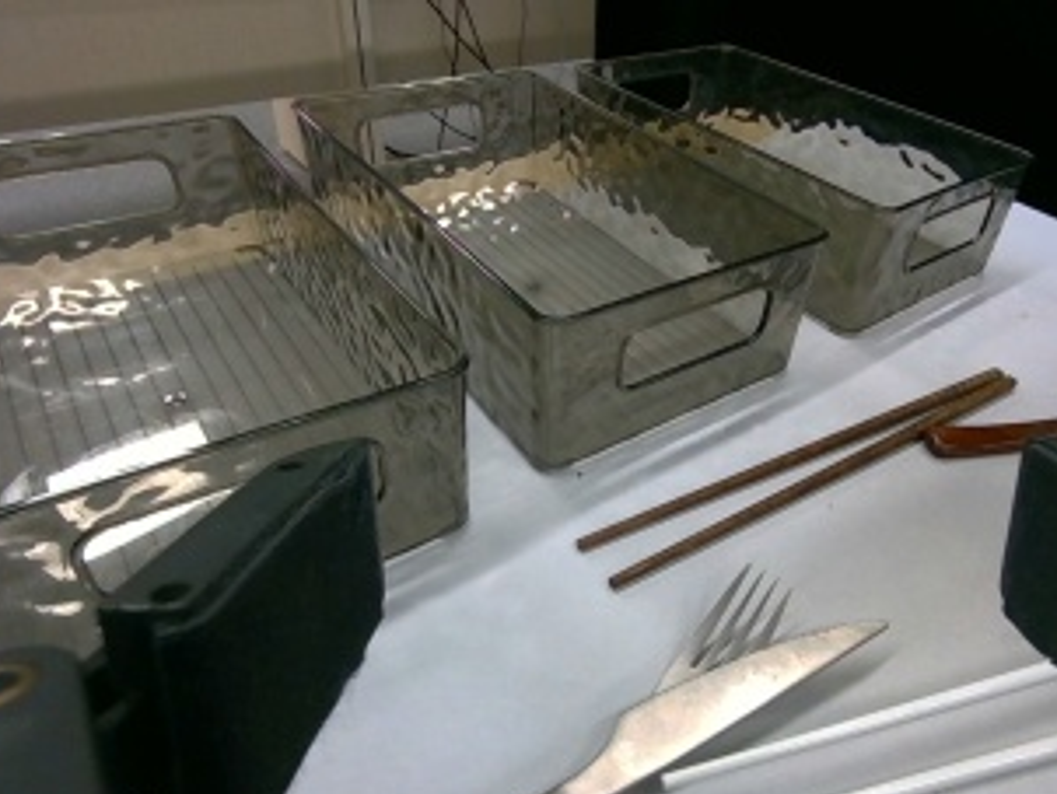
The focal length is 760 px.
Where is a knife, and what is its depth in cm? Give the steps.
Pixel: (701, 708)
Endpoints: (660, 694), (692, 748)
Size in the image = √((692 − 660)² + (748 − 694)²) = 63 px
Real size ≈ 1.8 cm
Depth = focal length × real size / size in the image = 760 × 1.8 / 63 = 21.7 cm
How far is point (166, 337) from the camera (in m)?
0.36
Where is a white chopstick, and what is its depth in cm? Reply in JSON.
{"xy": [680, 778], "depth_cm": 22.3}
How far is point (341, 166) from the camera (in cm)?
38.2
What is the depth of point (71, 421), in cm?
30.9
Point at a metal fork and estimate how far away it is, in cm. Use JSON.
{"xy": [740, 627], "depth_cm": 26.7}
